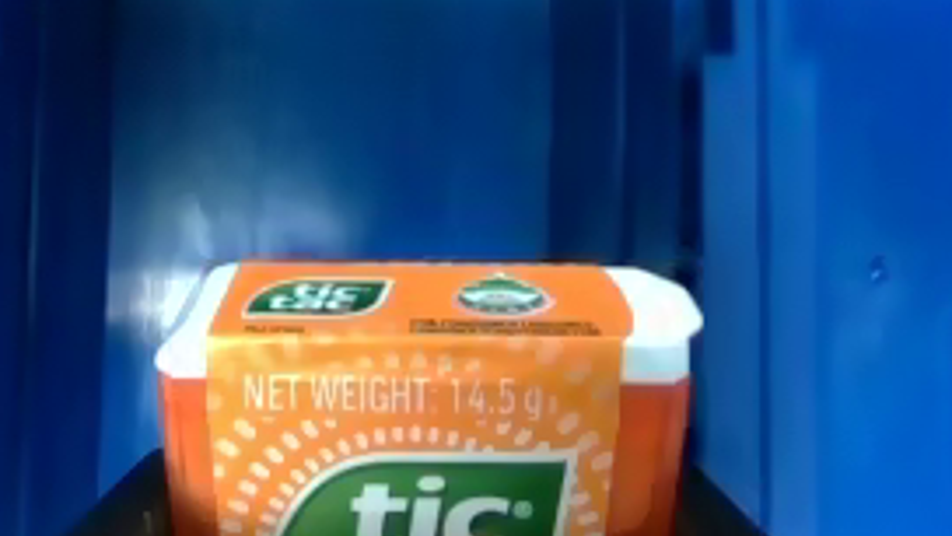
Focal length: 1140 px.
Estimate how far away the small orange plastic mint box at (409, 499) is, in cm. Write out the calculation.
Real span ≈ 3.4 cm
Opposite edges: (173, 499), (670, 499)
Span in the image = 670 - 173 = 497 px
Depth = focal length * real span / span in the image = 1140 * 3.4 / 497 = 7.8 cm
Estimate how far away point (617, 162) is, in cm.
16.2
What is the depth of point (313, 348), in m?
0.073
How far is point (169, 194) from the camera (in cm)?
20.4
